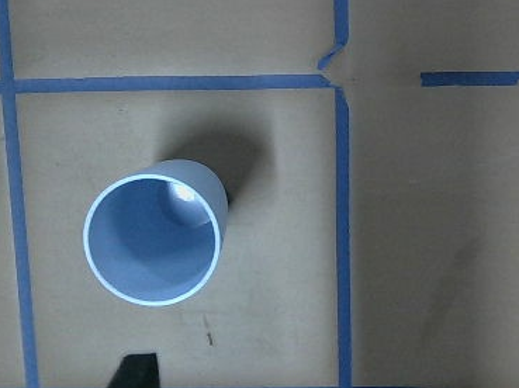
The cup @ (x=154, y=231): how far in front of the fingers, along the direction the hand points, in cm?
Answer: 29.9 centimeters along the approach axis.
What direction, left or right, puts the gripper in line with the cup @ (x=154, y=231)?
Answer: It's left for the cup @ (x=154, y=231).
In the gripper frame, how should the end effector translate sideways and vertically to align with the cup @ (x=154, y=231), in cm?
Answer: Move 12.5 centimeters left and 5.0 centimeters down.
